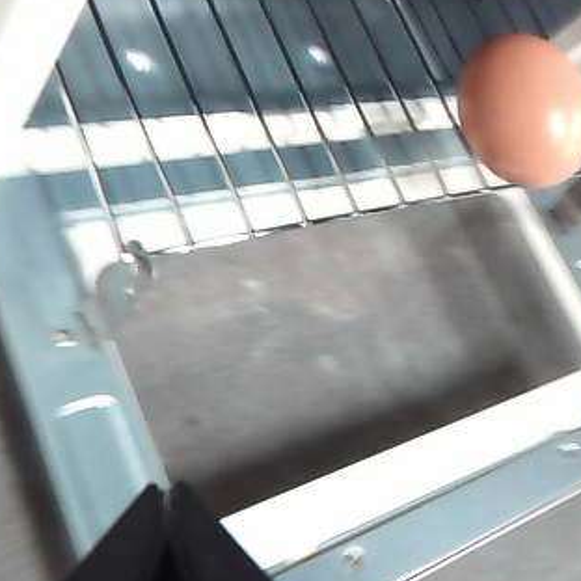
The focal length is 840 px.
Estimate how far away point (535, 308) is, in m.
0.436
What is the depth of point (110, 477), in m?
0.261
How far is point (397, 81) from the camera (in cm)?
42.9
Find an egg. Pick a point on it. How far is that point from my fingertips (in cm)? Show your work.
Where the fingertips would meet: pixel (175, 505), depth ≈ 12.3 cm
Egg: pixel (529, 123), depth ≈ 34.4 cm
Forward = object depth − fingertip depth = 34.4 − 12.3 = 22.1 cm
Right of the fingertips ≈ 14.5 cm
Down from the fingertips ≈ -10.2 cm
Straight-line distance = √(forward² + right² + down²) = √(22.1² + 14.5² + (-10.2)²) = 28.3 cm
